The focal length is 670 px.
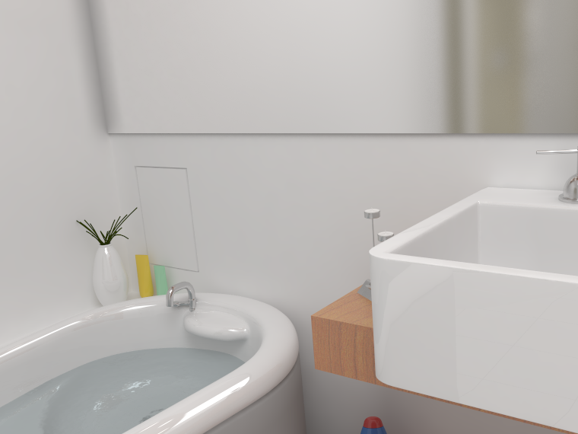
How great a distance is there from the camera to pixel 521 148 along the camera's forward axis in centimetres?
143

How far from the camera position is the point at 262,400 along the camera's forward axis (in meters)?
1.51

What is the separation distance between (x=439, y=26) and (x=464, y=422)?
949 millimetres

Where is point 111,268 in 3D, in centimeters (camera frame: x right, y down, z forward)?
(-56, 16, 213)

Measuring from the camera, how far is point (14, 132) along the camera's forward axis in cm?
196

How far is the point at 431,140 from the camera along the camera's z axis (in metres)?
1.55

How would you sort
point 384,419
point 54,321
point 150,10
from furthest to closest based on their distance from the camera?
point 54,321 → point 150,10 → point 384,419

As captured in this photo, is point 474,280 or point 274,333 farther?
point 274,333

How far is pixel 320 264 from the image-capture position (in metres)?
1.83

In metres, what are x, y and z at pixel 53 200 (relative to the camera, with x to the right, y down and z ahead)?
(-0.73, -0.05, 2.08)

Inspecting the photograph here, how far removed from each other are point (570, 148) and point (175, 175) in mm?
1167

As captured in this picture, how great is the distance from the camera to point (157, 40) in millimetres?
1987

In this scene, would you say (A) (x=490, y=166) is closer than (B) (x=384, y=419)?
Yes

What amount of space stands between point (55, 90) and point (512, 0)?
4.43 ft

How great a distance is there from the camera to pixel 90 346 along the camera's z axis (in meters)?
1.93

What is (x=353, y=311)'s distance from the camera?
1417 millimetres

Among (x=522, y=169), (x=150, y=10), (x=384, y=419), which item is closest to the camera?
(x=522, y=169)

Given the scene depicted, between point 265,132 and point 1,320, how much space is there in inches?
37.7

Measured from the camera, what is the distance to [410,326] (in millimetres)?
1047

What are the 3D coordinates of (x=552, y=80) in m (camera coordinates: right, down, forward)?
(0.53, -0.27, 1.35)

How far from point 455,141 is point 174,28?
896mm

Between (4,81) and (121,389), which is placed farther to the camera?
(4,81)

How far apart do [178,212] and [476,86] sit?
1.04 metres
